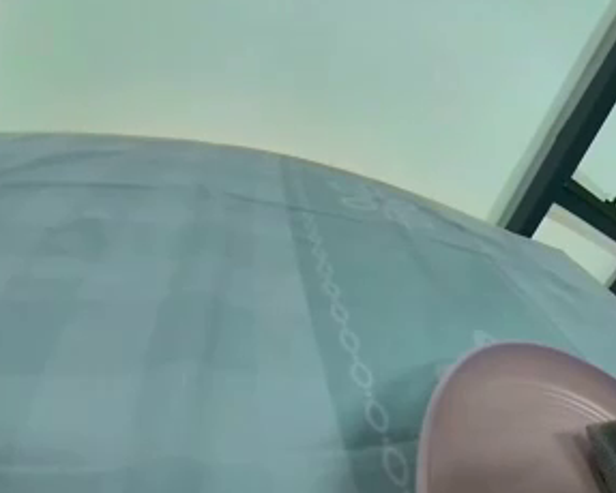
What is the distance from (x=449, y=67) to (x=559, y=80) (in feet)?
1.180

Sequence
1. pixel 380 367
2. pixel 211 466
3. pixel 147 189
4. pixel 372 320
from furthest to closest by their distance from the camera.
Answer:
pixel 147 189 → pixel 372 320 → pixel 380 367 → pixel 211 466

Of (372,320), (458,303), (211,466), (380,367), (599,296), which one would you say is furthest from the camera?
(599,296)

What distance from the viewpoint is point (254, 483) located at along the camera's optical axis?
0.331 ft

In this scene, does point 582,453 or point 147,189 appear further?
point 147,189

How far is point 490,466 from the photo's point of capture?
0.344ft

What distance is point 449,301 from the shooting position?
26.0 centimetres

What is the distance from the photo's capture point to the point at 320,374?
15.7 cm

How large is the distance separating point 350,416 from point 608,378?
0.187 metres

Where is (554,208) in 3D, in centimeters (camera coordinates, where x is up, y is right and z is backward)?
(19.0, 80.8, -94.0)

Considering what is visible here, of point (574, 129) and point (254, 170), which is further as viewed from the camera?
point (574, 129)

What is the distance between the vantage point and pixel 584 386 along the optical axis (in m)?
0.149

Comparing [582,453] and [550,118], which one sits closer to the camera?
[582,453]

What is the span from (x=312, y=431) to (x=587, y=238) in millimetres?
1384

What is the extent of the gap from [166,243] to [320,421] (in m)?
0.171

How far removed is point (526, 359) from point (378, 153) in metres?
0.822

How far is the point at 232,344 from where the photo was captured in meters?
0.165

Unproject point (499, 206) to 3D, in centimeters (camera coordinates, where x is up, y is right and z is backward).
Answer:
(16.8, 60.7, -98.9)

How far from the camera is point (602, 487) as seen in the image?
0.297ft

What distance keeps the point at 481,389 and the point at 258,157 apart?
465 mm

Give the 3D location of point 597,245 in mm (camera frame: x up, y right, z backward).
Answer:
(99, 1135, -1013)

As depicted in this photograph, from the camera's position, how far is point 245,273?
0.227 m

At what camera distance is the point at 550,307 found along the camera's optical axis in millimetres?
319
